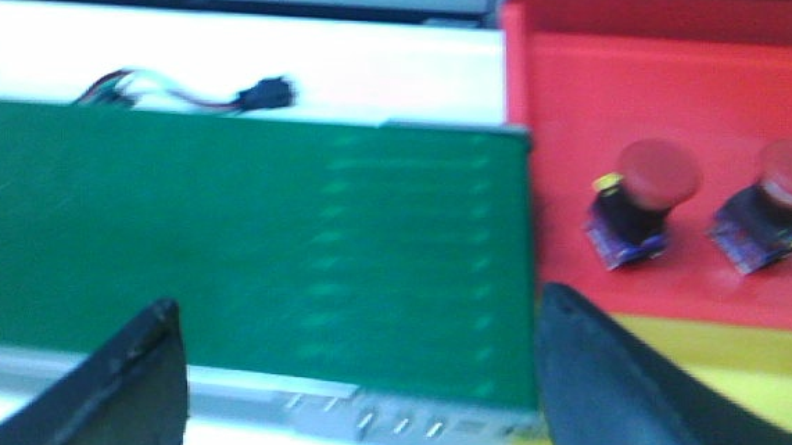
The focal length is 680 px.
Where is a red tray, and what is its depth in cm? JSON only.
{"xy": [613, 65], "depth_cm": 48.0}
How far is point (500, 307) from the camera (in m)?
0.306
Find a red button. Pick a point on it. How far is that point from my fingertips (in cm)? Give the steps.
Where the fingertips would meet: pixel (369, 344), depth: about 11.7 cm
Red button: pixel (659, 172), depth: about 33.3 cm
Forward = object depth - fingertip depth = 33.3 - 11.7 = 21.6 cm
Right of the fingertips: about 14.6 cm
Down from the fingertips: about -2.5 cm
Total distance = sqrt(forward^2 + right^2 + down^2) = sqrt(21.6^2 + 14.6^2 + (-2.5)^2) = 26.2 cm
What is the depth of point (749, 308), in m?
0.338
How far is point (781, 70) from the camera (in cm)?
46.9
